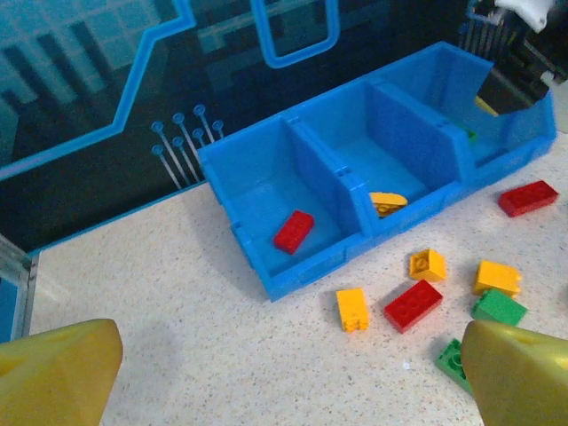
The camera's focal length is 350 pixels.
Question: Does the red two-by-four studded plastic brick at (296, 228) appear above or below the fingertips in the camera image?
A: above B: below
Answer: A

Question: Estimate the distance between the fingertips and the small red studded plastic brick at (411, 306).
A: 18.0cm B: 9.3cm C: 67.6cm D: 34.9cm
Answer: D

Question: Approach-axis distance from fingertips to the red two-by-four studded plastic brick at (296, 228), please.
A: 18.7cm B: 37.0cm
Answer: B

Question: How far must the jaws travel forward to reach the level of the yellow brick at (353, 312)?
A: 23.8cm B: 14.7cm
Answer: A

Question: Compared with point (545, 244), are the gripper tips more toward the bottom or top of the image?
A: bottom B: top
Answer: A

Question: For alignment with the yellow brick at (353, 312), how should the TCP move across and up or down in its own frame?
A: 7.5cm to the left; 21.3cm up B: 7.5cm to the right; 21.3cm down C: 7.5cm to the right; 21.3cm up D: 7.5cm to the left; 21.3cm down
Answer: B

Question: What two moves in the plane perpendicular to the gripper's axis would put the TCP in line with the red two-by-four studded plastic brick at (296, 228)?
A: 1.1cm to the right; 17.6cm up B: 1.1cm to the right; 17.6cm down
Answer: B

